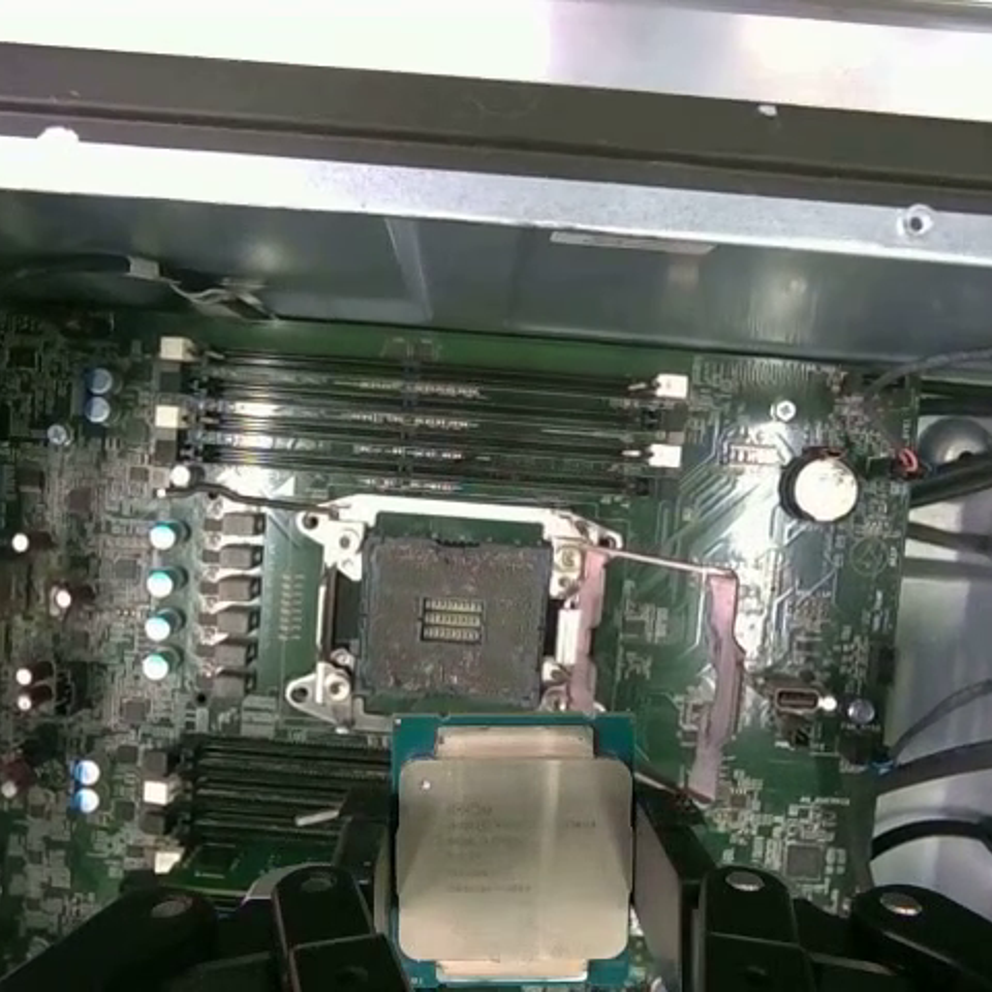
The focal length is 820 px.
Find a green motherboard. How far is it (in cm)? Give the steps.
Position in the image: (77, 519)
Opposite edges: (9, 634), (893, 634)
Size in the image = 893 - 9 = 884 px
Real size ≈ 28.9 cm
Distance = focal length × real size / size in the image = 820 × 28.9 / 884 = 26.8 cm
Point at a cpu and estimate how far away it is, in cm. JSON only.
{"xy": [509, 856], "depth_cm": 14.5}
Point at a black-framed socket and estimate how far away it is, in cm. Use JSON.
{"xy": [451, 612], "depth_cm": 26.1}
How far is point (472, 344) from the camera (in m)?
0.26
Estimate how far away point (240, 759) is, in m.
0.27
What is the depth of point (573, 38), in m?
0.27
